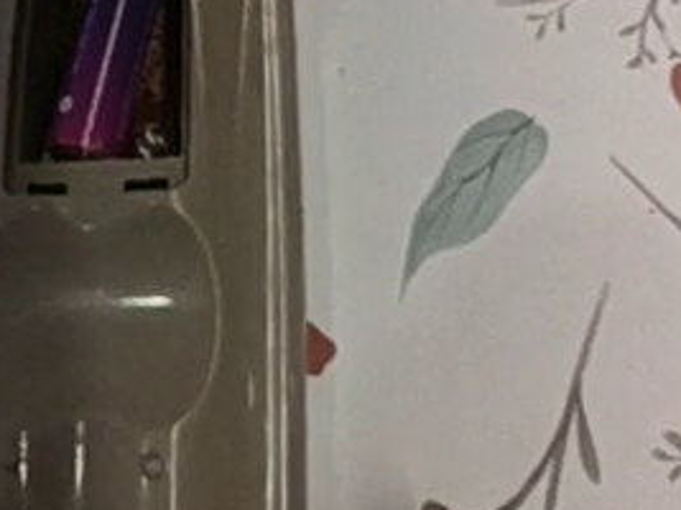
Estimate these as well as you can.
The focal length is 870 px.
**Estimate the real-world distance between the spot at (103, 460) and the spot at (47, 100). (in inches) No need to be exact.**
Approx. 2 inches.

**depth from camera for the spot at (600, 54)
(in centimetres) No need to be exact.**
Approx. 13 centimetres.

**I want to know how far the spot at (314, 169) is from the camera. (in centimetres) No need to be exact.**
Approx. 12 centimetres.

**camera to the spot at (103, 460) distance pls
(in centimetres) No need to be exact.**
Approx. 10 centimetres.

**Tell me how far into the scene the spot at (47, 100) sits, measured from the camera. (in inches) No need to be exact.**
Approx. 4 inches.

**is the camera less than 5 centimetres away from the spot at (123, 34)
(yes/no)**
No.

